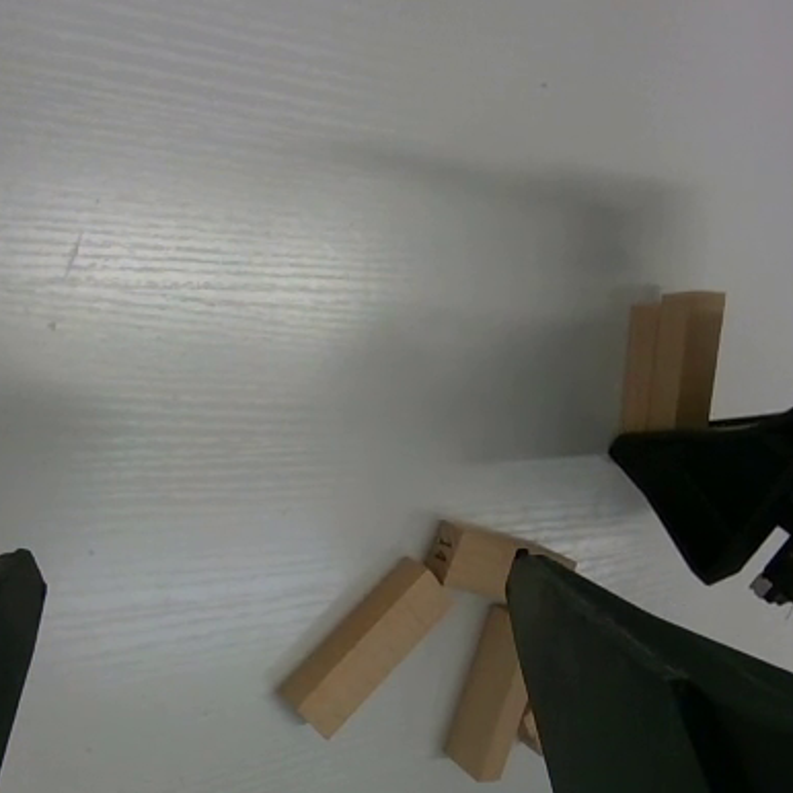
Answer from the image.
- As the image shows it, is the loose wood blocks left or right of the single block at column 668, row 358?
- left
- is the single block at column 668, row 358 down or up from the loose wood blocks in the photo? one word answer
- up
